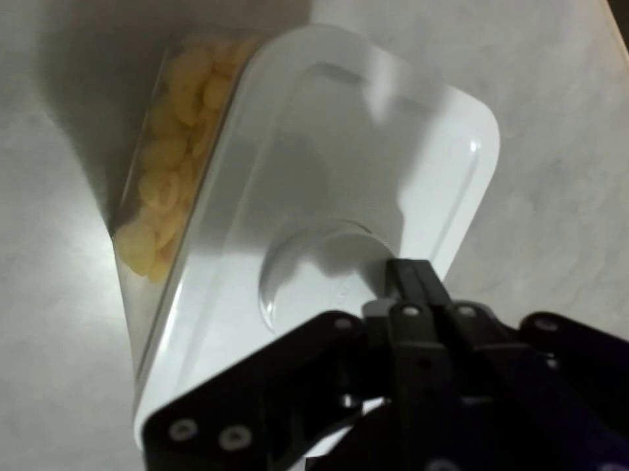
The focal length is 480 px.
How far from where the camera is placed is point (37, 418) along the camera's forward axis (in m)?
0.324

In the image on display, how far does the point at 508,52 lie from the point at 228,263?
1.032ft

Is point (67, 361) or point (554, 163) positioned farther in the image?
point (554, 163)

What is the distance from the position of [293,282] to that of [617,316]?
2.097 feet

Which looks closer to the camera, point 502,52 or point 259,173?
point 259,173

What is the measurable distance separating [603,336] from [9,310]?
30.4cm

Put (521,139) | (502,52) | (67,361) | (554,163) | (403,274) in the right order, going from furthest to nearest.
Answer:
(554,163) → (521,139) → (502,52) → (67,361) → (403,274)

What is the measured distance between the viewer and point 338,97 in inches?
6.09

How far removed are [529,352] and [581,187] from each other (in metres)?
0.453

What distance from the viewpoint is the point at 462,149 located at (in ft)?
0.593

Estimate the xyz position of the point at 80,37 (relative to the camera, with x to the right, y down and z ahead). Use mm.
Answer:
(-118, -100, 246)

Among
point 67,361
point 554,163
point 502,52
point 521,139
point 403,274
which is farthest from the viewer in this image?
point 554,163

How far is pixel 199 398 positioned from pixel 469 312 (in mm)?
72

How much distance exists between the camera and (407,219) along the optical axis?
0.608 feet

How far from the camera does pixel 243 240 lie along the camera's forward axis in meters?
0.162

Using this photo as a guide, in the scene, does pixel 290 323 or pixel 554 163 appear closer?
pixel 290 323

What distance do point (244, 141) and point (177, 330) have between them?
0.227 ft

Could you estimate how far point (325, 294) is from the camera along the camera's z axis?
0.167 m

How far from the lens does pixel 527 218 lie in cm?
46.8

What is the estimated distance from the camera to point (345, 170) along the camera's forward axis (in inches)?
6.56

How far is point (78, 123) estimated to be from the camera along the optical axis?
0.262 m

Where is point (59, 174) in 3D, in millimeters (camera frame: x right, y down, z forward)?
(-140, -33, 268)

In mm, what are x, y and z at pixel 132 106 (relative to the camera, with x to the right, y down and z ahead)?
(-101, -71, 269)
